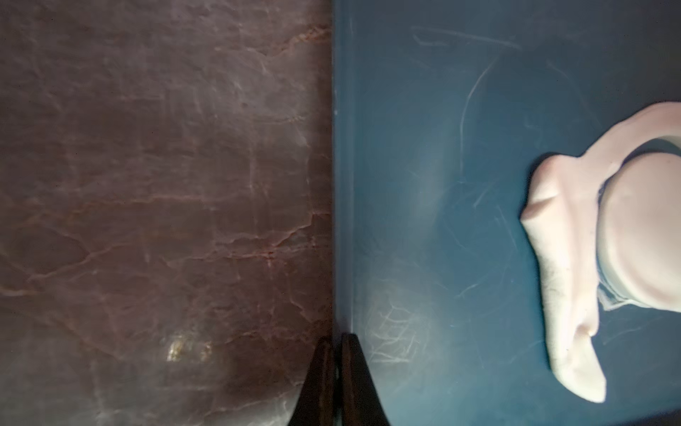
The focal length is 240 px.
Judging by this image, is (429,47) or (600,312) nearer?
(429,47)

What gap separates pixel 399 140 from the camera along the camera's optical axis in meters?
0.096

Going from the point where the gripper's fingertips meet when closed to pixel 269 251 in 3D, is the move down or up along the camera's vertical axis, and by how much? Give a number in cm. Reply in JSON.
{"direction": "up", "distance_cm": 3.6}

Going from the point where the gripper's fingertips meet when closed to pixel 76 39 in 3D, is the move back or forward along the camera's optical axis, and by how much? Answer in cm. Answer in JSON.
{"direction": "back", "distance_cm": 1.7}

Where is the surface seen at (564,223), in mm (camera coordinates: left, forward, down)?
(-101, 106, 5)

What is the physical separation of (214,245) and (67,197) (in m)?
0.048

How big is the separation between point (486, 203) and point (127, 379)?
0.507ft

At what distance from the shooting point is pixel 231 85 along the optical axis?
8.8 centimetres

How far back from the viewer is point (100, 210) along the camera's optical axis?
8.2 centimetres

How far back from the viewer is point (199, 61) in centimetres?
8.6

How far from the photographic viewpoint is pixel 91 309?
8.3cm

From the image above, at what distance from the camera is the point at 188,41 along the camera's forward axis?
0.277 feet

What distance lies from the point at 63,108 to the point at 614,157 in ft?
0.744

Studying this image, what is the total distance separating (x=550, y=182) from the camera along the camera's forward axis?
105 mm

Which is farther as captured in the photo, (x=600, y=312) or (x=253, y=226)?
(x=600, y=312)

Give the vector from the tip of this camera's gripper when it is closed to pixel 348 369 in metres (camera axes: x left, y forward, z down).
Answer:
(-0.003, -0.021, -0.004)

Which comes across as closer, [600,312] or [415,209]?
[415,209]

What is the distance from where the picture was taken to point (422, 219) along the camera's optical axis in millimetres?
100

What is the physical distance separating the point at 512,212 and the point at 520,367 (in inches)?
2.74

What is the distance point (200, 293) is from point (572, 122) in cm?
17.6

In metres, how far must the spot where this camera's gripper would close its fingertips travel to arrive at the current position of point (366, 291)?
0.023

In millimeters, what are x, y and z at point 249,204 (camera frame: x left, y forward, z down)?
(34, 91, -3)

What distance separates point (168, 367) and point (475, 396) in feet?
0.430

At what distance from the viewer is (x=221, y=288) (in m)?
0.091

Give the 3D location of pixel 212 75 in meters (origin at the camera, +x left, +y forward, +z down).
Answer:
(0.045, 0.087, -0.046)
